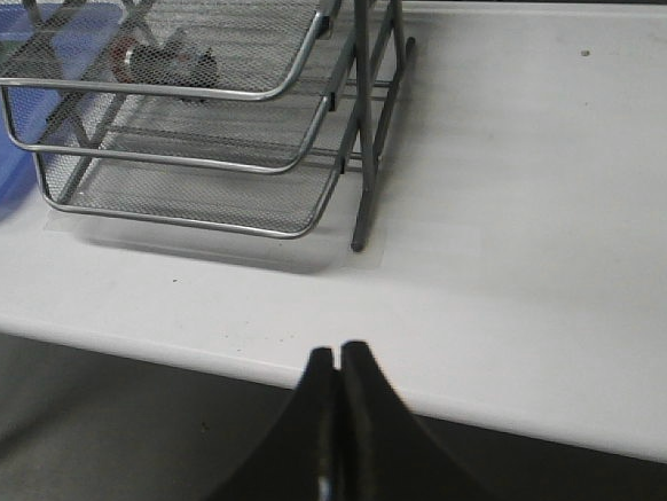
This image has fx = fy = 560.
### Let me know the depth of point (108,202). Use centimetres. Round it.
48 cm

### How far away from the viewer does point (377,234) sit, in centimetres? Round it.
47 cm

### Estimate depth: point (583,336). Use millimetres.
394 mm

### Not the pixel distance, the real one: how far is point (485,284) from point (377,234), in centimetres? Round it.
10 cm

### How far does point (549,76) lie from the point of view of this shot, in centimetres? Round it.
55 cm

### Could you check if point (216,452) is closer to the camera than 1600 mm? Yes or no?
yes

